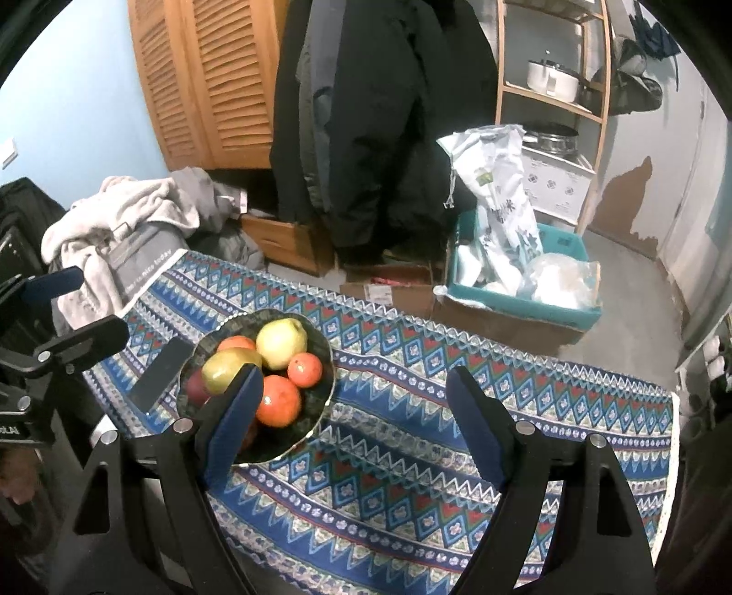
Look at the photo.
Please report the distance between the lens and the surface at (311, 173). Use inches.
24
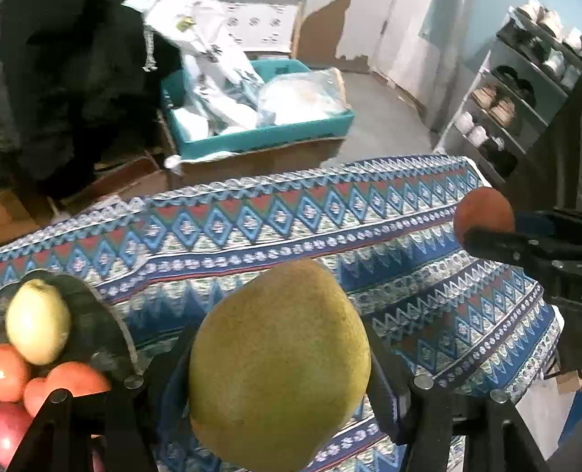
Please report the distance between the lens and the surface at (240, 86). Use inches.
17
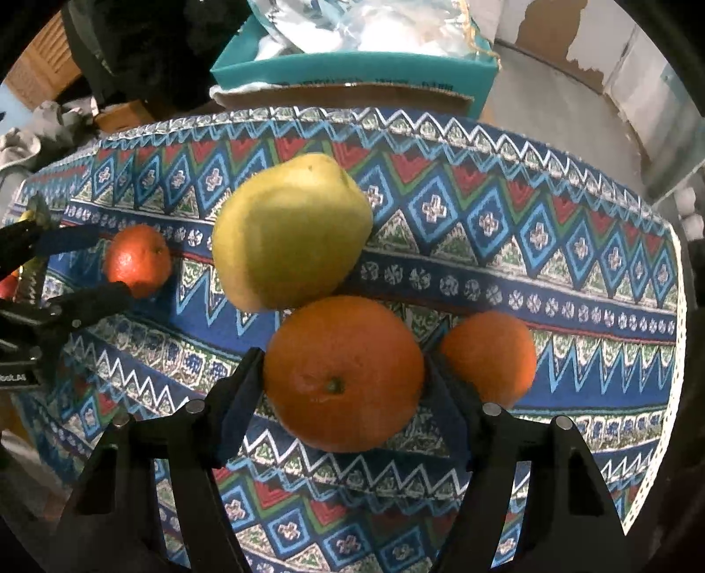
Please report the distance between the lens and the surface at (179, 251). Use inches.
6
